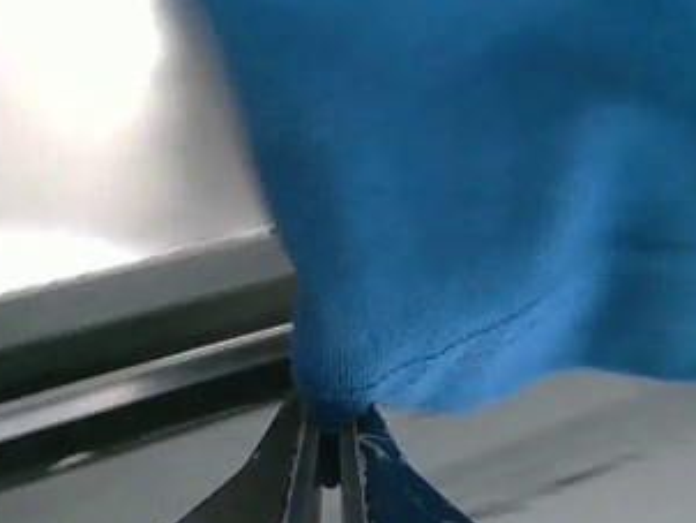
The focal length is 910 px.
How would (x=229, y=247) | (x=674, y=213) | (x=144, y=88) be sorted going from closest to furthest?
1. (x=144, y=88)
2. (x=229, y=247)
3. (x=674, y=213)

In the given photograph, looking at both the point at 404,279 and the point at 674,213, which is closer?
the point at 404,279

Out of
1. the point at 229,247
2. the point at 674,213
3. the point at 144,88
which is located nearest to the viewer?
the point at 144,88

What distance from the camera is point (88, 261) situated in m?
0.139

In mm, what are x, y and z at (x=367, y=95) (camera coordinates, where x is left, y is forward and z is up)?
(-3, 146, 26)

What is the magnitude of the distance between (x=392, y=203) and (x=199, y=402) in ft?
0.168

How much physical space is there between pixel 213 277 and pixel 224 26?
4.3 cm

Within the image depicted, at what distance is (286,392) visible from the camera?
17.5 centimetres

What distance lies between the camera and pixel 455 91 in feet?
0.504

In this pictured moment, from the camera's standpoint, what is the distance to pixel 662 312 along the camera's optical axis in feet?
0.638

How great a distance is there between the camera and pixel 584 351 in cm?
19.6

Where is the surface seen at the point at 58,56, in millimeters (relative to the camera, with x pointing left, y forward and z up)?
(38, 119, 27)

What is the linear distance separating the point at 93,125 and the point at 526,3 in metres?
0.073

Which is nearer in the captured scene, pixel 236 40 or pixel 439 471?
pixel 236 40

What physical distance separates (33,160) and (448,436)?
0.114 metres

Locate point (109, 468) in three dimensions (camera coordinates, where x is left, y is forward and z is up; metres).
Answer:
(0.044, 0.163, -0.038)

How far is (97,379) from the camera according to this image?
0.501 feet

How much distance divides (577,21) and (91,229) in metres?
0.088

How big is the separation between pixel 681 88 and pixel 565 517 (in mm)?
124

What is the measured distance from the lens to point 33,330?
0.465 feet

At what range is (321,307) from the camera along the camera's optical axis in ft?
0.505

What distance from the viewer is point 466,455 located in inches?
8.20
